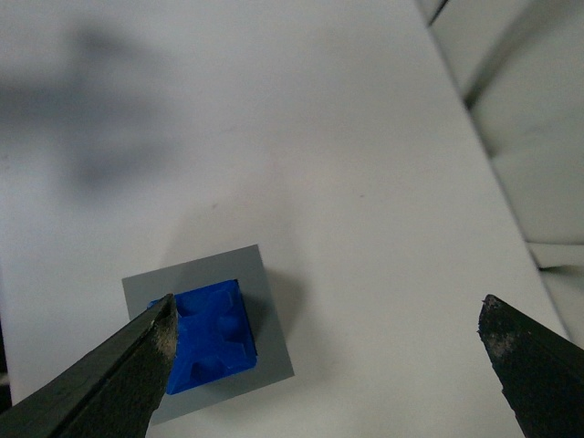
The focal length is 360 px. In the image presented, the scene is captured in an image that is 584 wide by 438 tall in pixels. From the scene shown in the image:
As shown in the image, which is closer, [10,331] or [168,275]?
[168,275]

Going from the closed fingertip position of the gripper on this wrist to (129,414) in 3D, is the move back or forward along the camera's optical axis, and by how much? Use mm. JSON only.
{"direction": "back", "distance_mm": 24}

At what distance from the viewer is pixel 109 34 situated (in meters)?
0.371

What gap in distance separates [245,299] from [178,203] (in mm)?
143

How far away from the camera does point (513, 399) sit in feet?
0.288

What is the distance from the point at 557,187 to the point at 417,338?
19.2 cm

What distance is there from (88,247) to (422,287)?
12.38 inches

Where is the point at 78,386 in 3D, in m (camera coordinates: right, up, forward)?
(-0.039, -0.030, 0.066)

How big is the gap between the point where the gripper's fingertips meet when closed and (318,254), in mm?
247

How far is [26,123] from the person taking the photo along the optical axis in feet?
1.077

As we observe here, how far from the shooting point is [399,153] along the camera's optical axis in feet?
1.318

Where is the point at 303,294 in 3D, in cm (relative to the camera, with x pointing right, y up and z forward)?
(1.0, -6.5, 33.5)

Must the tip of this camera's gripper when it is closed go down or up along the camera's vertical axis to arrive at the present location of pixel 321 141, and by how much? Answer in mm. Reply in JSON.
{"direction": "up", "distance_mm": 107}

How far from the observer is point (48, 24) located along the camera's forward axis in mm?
360

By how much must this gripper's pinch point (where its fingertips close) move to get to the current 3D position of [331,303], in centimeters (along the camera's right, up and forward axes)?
(2.9, -5.2, 24.0)

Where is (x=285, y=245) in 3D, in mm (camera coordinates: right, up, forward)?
(-7, -20, 342)

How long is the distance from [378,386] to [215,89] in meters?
0.332

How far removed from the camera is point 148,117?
1.165 feet

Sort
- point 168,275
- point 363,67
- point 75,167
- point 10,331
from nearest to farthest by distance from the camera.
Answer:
point 168,275
point 10,331
point 75,167
point 363,67

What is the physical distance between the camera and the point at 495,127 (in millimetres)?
406

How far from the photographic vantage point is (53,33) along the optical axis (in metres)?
0.358

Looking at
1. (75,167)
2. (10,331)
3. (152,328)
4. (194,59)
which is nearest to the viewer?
(152,328)

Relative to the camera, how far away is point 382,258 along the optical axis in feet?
1.192

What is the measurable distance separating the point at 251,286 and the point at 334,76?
28.0 cm

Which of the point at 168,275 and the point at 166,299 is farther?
the point at 168,275

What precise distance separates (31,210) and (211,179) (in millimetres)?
155

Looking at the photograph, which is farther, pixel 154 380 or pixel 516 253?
pixel 516 253
